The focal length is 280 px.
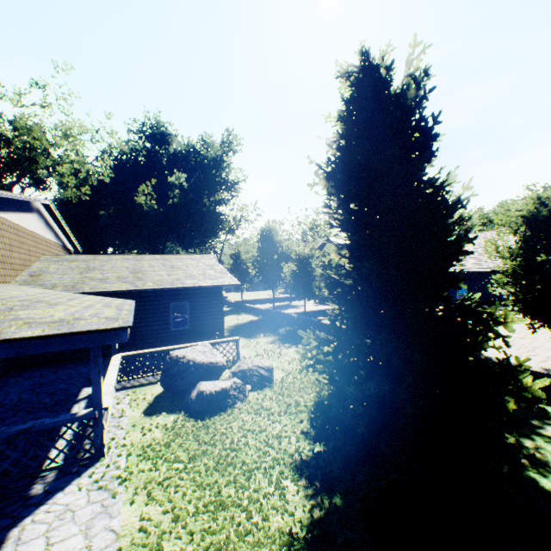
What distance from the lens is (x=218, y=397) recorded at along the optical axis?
8055 mm

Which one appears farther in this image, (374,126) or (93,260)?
(93,260)

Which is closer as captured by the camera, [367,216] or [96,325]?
[96,325]

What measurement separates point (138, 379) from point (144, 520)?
23.7 feet

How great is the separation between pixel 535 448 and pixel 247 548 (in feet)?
20.5

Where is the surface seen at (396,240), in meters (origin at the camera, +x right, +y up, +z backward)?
(2.87, 0.83, -6.55)

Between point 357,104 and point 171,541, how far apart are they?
30.9ft

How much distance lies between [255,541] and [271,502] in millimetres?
795

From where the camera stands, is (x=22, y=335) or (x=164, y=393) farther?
(x=164, y=393)

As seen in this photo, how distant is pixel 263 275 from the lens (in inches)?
1017

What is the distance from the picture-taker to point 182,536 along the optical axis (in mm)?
4184

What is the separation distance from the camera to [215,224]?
51.8 m

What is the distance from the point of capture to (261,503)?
4691 millimetres

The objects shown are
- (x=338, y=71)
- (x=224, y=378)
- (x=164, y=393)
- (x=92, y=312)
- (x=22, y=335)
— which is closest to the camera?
(x=22, y=335)

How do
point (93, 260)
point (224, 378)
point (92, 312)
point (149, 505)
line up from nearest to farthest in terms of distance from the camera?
1. point (149, 505)
2. point (92, 312)
3. point (224, 378)
4. point (93, 260)

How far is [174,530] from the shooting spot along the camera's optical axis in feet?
13.9

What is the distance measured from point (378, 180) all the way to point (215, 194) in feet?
180

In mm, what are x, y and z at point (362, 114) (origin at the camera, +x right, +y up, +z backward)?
(2190, 4086, -6973)

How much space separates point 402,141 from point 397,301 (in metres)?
3.68

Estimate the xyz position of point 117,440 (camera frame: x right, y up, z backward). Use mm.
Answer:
(-3893, -4063, -6789)

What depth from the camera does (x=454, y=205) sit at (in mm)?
5887

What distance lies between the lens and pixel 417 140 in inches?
253

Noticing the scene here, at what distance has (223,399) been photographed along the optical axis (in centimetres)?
809
